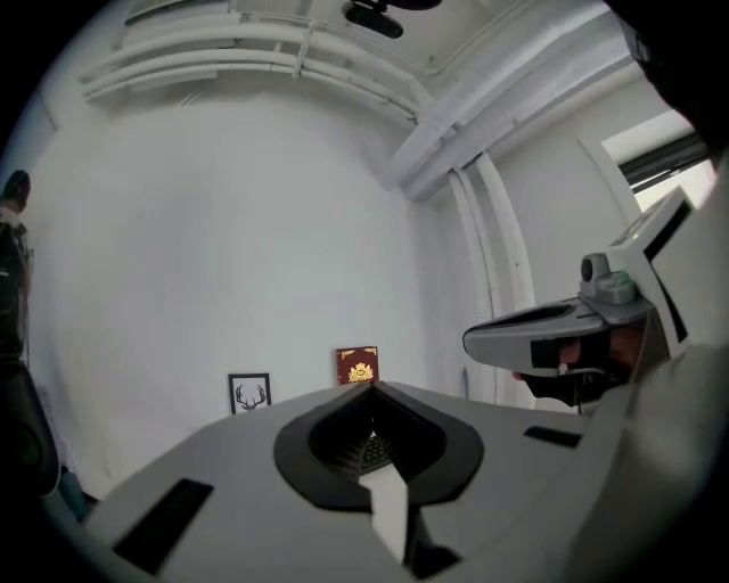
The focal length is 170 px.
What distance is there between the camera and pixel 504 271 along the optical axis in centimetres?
68.6

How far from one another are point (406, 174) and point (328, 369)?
128.6 cm

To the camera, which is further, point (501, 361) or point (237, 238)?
point (237, 238)

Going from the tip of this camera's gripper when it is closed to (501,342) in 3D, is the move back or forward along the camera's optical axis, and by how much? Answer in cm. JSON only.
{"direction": "back", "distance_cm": 2.1}

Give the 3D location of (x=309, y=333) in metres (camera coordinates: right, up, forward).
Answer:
(-0.230, -0.163, 0.670)

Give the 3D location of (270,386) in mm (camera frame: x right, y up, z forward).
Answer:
(-363, -357, 560)

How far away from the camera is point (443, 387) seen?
0.903m

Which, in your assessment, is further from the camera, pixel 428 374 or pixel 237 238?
pixel 428 374

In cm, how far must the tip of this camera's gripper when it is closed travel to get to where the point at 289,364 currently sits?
62.9

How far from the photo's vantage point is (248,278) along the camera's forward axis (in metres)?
0.607

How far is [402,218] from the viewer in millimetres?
1042

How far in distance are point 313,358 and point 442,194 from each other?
1318 mm

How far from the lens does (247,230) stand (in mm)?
635

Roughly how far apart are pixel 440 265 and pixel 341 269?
69.4cm

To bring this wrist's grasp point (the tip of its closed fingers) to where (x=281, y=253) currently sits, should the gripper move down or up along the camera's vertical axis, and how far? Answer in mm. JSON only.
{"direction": "up", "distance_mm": 224}

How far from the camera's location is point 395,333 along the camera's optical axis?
0.842 meters

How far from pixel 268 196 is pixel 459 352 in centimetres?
134.6

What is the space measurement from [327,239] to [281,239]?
20.9 centimetres

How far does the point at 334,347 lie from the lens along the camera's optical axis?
2.297ft

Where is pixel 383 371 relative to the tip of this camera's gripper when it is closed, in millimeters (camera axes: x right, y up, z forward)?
(74, -320, 660)

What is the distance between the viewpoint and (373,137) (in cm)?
113.6

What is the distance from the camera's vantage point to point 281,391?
1.883 ft

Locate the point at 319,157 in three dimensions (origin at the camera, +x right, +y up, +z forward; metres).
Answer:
(-0.282, 0.825, 0.869)

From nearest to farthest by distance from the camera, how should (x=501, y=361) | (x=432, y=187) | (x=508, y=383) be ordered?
1. (x=501, y=361)
2. (x=508, y=383)
3. (x=432, y=187)

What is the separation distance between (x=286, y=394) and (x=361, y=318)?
1.479 feet

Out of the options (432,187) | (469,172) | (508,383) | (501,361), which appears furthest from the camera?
(432,187)

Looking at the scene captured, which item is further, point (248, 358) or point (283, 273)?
point (283, 273)
